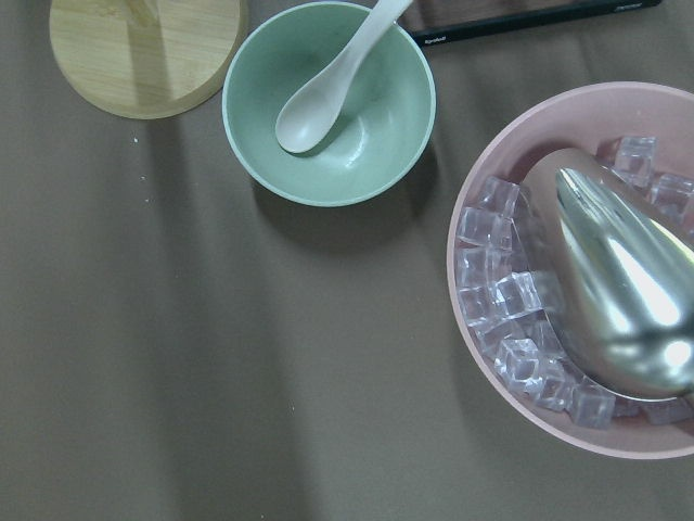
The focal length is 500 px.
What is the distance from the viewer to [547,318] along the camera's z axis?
29.5 centimetres

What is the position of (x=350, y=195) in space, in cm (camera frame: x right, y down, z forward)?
(0.2, -4.2, 33.3)

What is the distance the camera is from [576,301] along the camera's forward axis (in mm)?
283

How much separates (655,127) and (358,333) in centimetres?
22.9

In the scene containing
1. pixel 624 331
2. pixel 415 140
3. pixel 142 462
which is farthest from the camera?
pixel 142 462

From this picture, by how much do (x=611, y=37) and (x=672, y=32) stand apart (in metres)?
0.048

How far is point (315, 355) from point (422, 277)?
9.5 cm

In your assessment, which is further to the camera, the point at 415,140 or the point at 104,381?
the point at 104,381

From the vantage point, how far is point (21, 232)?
367 millimetres

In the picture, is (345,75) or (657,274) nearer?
(657,274)

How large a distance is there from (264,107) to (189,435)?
236mm

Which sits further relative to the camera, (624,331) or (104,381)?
(104,381)

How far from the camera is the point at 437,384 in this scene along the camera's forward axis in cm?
35.1

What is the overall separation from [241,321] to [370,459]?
13.1 cm

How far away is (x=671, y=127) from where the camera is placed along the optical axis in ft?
0.979

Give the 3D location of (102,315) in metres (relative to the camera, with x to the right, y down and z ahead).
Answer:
(-0.176, 0.041, 0.360)

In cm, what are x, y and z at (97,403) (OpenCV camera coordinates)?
(-17.7, 10.2, 35.3)

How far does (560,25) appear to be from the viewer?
38.2 cm

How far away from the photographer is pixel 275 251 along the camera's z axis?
0.364 metres

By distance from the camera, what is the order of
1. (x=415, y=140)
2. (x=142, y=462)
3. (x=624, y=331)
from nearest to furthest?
(x=624, y=331) < (x=415, y=140) < (x=142, y=462)

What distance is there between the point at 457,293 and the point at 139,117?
26.8 cm

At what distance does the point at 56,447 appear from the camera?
1.146 feet

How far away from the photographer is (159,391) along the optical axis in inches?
13.90
